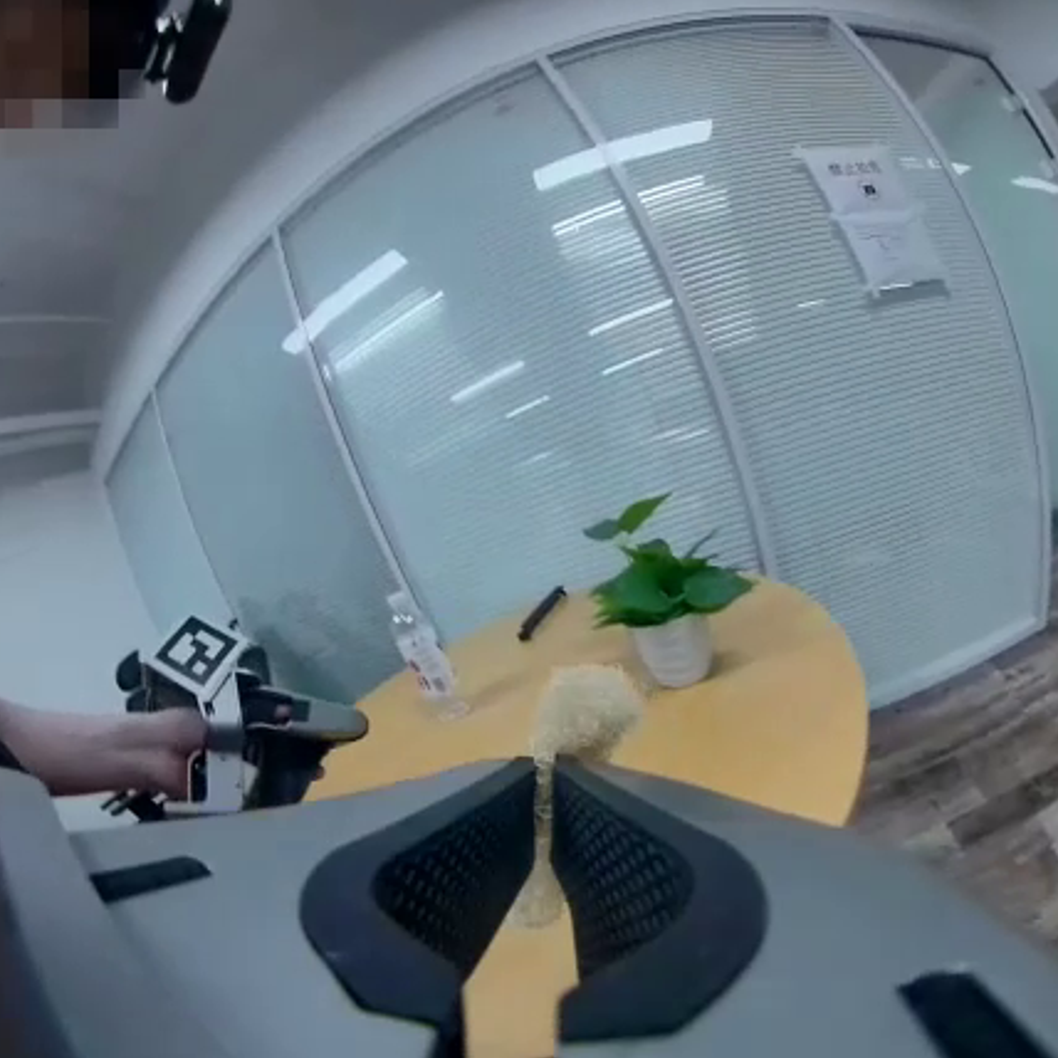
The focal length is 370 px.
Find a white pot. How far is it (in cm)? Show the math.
Pixel: (678, 651)
Opposite edges: (643, 661), (710, 645)
Span in pixels = √((710 - 643)² + (661 - 645)²) = 69 px
Physical span ≈ 8.4 cm
Distance = focal length × physical span / span in pixels = 370 × 8.4 / 69 = 45.0 cm
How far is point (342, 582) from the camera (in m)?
1.319
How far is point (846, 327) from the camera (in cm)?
73.9
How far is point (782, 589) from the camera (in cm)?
56.0
